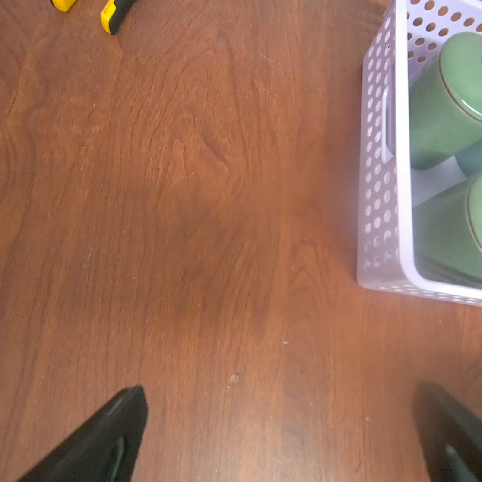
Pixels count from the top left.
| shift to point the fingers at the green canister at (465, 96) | 0.14 meters to the right / 0.07 meters up |
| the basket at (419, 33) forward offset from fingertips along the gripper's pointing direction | 0.28 meters |
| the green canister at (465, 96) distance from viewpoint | 0.22 meters |
